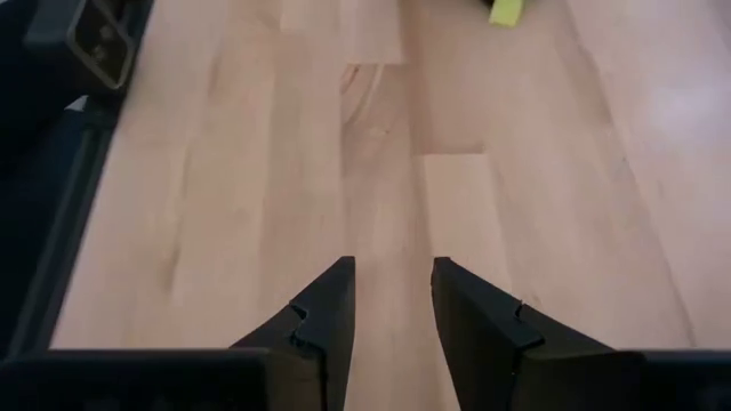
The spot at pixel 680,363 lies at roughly 0.04 m from the camera.
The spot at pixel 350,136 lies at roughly 0.24 m from the camera.
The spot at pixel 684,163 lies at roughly 0.24 m from the camera.
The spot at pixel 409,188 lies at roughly 0.23 m from the camera.
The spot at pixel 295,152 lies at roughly 0.23 m from the camera.
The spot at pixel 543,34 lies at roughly 0.28 m from the camera.
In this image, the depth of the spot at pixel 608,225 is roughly 0.22 m.
